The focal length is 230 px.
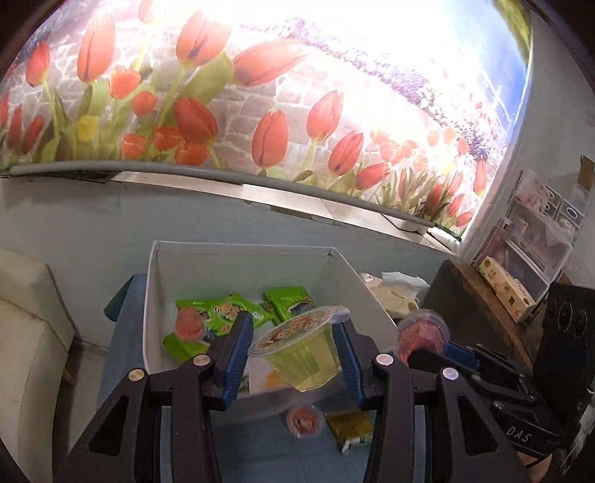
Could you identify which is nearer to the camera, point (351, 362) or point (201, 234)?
point (351, 362)

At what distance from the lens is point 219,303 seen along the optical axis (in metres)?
0.322

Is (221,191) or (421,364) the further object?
(221,191)

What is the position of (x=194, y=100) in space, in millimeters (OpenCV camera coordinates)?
(-151, -238, 264)

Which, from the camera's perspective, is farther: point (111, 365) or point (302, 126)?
point (302, 126)

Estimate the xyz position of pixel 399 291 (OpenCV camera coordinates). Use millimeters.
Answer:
(201, 65, 396)

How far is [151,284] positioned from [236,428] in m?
0.196

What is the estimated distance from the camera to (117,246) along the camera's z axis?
15.62 inches

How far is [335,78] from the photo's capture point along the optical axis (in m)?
0.291

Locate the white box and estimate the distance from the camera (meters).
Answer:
(372, 297), 0.314 meters

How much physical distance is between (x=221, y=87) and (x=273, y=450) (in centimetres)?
49.9

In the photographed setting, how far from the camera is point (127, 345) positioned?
237 millimetres

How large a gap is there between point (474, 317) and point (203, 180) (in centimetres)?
138.9

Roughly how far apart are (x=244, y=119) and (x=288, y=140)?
3.27 inches

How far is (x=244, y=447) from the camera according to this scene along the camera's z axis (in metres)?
0.193

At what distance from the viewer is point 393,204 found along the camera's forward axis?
1.675 feet

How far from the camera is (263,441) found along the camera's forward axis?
0.206 metres

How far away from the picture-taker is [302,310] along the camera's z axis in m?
0.369

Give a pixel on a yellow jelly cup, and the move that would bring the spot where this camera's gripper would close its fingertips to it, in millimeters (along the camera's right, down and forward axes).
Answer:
(301, 356), offset (4, 16, -21)
